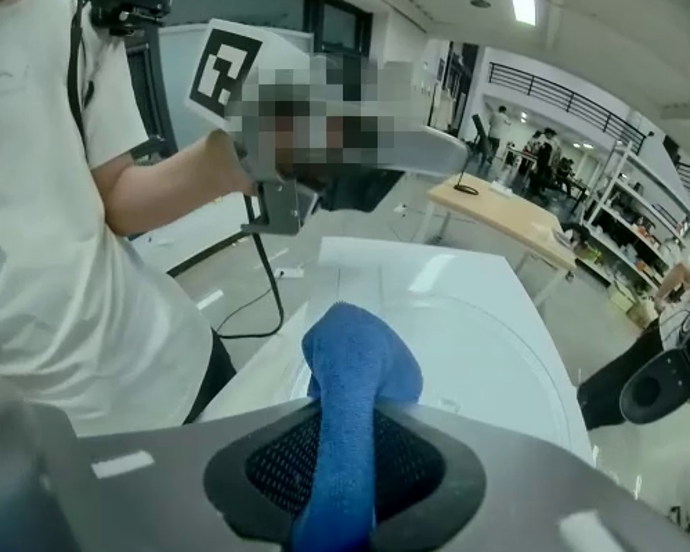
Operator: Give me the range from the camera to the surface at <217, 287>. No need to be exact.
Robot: In camera coordinates, the surface at <217, 287> has a depth of 1.5 meters.
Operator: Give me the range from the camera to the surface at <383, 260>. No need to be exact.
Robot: In camera coordinates, the surface at <383, 260> has a depth of 0.3 meters.
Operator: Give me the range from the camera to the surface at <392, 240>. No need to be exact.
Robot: In camera coordinates, the surface at <392, 240> has a depth of 2.0 meters.
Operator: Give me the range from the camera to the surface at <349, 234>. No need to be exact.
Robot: In camera coordinates, the surface at <349, 234> has a depth of 2.0 meters.
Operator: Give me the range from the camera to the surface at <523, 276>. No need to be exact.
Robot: In camera coordinates, the surface at <523, 276> has a depth of 1.8 meters.
